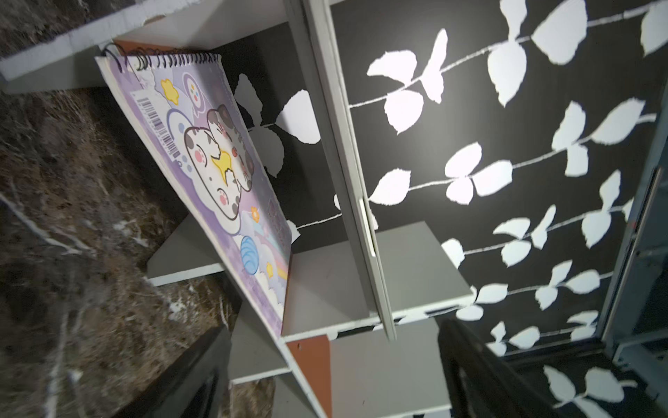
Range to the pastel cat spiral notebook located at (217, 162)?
23.7 centimeters.
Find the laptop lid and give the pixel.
Can't see any laptop lid.
